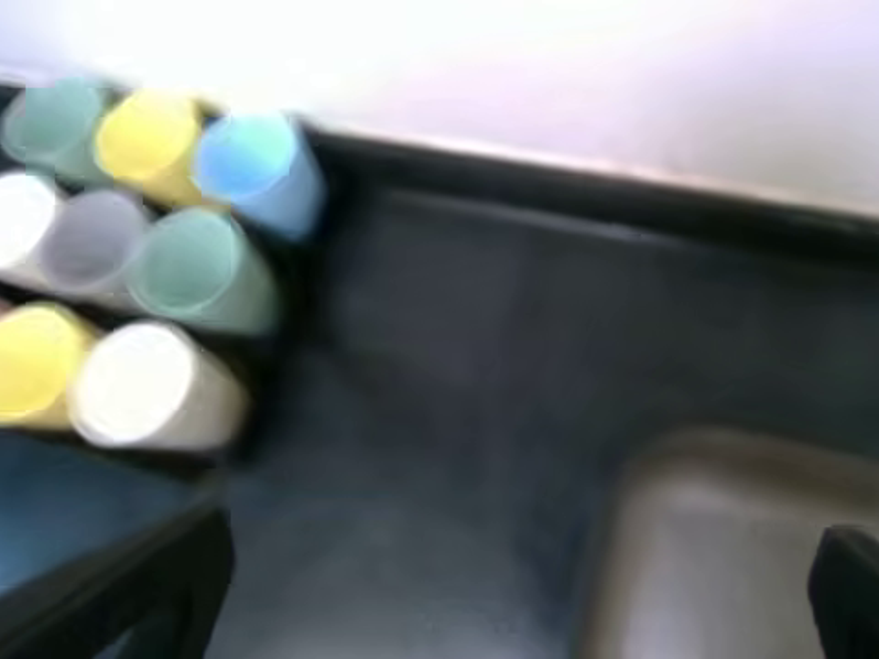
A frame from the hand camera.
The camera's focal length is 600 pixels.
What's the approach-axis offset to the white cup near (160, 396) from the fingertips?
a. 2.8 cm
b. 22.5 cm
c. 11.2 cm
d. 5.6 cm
b. 22.5 cm
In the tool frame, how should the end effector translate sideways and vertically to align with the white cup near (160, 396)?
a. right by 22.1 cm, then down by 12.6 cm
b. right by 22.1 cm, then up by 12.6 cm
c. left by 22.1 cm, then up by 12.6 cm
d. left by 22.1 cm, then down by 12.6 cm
d. left by 22.1 cm, then down by 12.6 cm
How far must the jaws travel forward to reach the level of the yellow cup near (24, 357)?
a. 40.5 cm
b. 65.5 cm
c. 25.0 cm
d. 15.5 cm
c. 25.0 cm
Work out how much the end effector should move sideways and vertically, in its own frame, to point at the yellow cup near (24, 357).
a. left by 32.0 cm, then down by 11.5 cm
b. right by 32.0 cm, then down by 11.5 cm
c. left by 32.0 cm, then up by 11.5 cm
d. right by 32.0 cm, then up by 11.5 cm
a. left by 32.0 cm, then down by 11.5 cm
